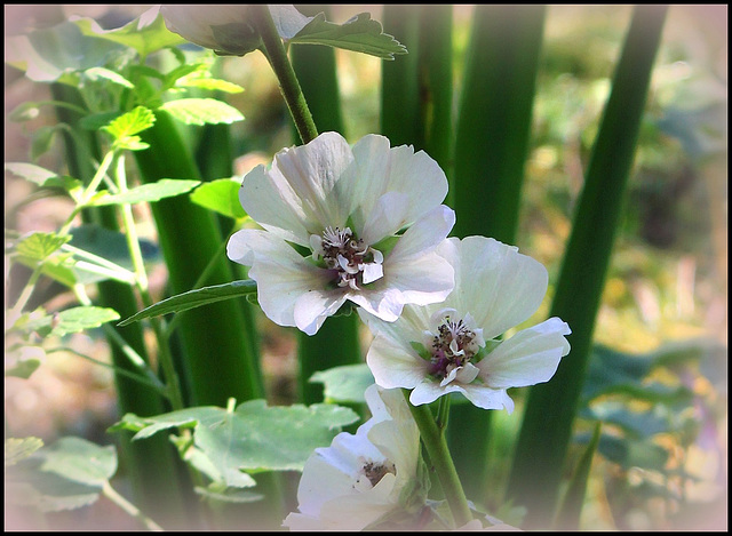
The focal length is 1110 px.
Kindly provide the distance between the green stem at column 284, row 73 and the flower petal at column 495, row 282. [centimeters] 7
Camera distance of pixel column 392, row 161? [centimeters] 26
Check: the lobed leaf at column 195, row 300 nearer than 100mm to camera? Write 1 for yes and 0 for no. 0
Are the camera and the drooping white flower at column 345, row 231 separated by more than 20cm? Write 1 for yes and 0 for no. 1
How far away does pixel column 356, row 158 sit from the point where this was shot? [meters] 0.26
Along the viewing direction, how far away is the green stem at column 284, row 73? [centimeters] 25
